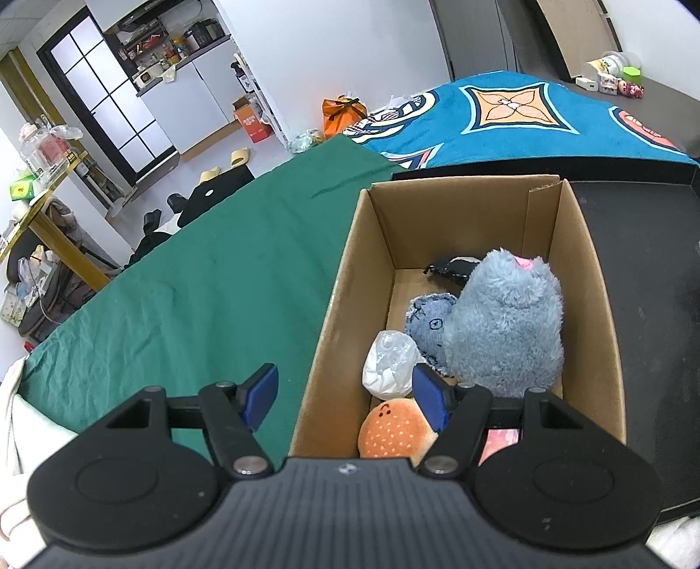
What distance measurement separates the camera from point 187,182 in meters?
1.90

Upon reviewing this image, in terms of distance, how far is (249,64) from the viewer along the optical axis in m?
1.12

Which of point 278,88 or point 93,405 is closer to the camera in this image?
point 93,405

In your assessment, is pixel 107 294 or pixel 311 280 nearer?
pixel 311 280

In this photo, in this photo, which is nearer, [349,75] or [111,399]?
[111,399]

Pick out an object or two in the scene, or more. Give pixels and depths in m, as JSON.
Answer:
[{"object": "green cloth", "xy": [197, 285], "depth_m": 0.415}, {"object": "orange burger-shaped toy", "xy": [394, 431], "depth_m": 0.166}, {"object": "cardboard box", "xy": [582, 272], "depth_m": 0.148}, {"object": "blue denim toy", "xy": [429, 315], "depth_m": 0.215}, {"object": "grey plush toy", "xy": [508, 324], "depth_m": 0.148}, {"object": "crumpled white bag", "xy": [390, 363], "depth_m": 0.185}]

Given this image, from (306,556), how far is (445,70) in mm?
1756

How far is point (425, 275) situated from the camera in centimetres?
26.7

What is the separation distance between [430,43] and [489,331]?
1590 millimetres

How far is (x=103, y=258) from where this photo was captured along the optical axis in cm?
125.9

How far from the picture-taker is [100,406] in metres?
0.35

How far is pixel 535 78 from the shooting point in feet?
1.42

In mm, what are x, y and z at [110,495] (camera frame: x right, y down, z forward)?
(-45, 39, 40)

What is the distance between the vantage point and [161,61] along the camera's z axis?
1706 millimetres

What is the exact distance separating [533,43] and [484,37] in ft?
2.26

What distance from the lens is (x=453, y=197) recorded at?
210mm

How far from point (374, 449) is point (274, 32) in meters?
1.46

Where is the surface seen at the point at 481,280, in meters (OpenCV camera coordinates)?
(0.070, -0.006, 0.159)
